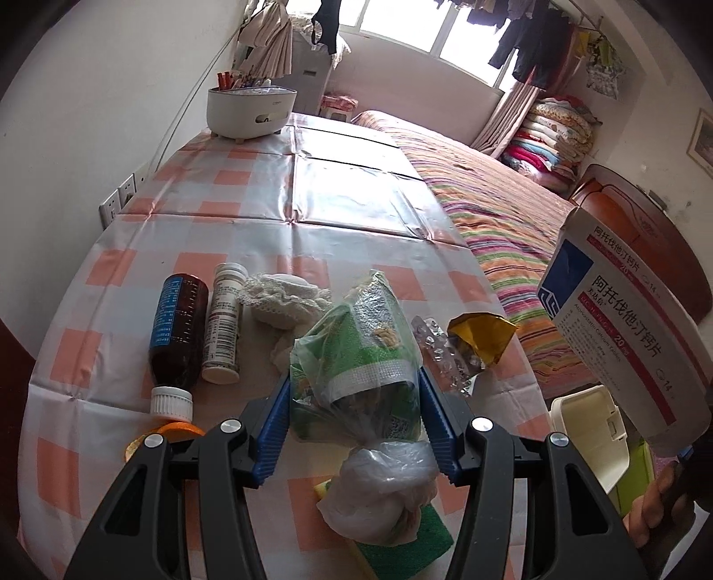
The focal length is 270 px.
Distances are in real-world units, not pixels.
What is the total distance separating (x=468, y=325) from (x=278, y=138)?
0.588m

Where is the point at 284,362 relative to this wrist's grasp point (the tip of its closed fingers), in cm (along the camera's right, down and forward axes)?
(-5.3, 0.9, 6.3)

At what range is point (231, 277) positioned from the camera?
8.52 inches

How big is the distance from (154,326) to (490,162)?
159.9 cm

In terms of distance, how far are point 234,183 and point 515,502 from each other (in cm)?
54.4

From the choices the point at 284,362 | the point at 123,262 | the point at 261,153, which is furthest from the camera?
the point at 261,153

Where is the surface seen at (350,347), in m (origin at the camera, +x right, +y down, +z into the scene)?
(-0.002, 0.017, 0.106)

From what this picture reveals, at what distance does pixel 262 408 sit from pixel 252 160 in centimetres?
48.7

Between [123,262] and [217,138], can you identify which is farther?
[217,138]

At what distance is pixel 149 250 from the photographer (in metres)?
0.239

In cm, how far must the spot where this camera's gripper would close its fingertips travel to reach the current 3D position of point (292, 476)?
9.9

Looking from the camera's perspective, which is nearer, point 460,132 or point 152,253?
point 152,253

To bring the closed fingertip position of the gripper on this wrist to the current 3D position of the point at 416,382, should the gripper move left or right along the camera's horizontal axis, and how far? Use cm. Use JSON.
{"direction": "right", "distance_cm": 2.5}

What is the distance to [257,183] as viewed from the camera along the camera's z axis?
385 mm

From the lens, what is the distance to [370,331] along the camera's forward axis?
110 millimetres

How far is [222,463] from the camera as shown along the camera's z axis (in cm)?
5.6

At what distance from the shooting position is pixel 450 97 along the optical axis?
2.033 metres

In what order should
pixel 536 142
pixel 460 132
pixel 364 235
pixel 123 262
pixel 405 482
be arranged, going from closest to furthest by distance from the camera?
pixel 405 482
pixel 123 262
pixel 364 235
pixel 536 142
pixel 460 132

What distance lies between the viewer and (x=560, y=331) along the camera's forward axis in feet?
0.454

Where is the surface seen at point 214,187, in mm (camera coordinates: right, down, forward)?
(-215, -175, 348)

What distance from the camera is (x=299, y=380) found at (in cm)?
11.0

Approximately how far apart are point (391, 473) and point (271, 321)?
15.2 cm

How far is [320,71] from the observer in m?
1.387

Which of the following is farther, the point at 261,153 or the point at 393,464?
the point at 261,153

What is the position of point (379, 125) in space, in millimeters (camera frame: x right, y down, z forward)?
(100, -789, 1029)

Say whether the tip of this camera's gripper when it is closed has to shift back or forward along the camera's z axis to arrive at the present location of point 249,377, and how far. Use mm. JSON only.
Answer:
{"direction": "forward", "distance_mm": 66}

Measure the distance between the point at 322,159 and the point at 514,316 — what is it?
1.546 feet
